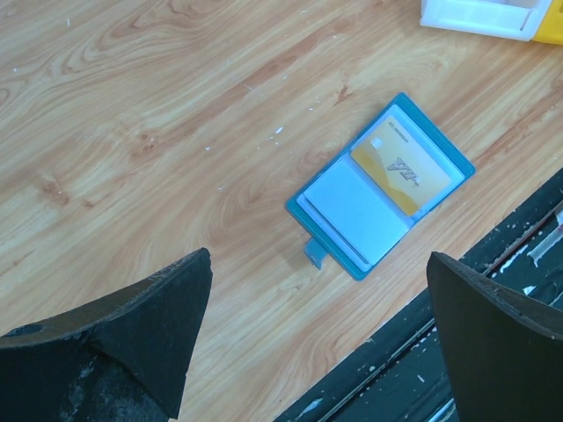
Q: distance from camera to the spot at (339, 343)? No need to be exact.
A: 35 cm
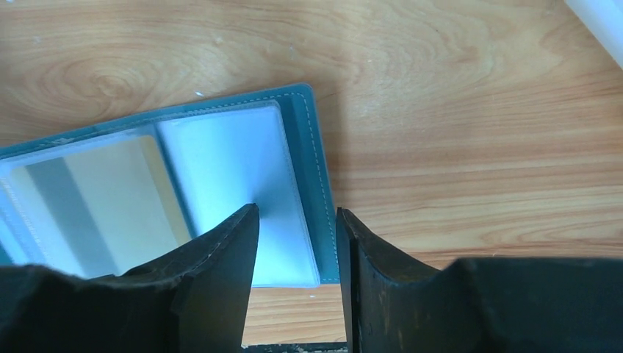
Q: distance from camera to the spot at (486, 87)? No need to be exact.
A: 14 cm
